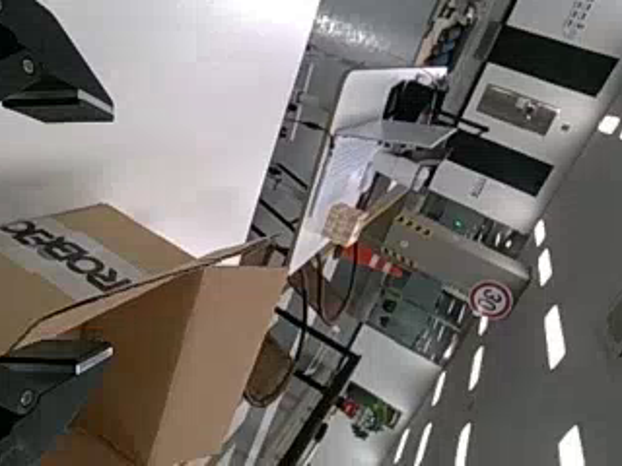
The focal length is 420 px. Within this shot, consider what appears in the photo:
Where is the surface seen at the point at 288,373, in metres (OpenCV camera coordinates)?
(-0.100, 0.616, 1.834)

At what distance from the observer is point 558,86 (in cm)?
883.1

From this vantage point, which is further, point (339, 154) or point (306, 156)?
point (306, 156)

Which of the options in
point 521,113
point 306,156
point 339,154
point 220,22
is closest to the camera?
point 220,22

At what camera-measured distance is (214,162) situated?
445 millimetres

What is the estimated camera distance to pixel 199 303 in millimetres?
296

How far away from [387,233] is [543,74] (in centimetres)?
478.4

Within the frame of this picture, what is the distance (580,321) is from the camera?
4.613 m

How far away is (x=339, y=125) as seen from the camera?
103.3 cm

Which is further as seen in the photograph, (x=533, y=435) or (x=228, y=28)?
(x=533, y=435)

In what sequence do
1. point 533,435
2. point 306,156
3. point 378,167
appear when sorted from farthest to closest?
point 533,435 → point 306,156 → point 378,167

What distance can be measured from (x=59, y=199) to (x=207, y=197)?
17.8 cm

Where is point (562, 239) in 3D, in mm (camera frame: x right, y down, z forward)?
(4109, 111, 6967)

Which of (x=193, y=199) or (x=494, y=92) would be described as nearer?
(x=193, y=199)

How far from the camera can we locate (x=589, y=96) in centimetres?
863.5

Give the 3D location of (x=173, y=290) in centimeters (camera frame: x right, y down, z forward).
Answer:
(-9.8, 4.1, 29.7)

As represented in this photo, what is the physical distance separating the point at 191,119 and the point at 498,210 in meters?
10.615

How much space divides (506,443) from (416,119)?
187.72 inches

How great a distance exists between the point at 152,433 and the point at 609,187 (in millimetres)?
7186

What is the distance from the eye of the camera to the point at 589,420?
344.2 centimetres

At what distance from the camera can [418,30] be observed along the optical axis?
3.663m

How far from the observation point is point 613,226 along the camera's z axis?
16.869ft

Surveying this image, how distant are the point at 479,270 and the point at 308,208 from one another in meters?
7.403
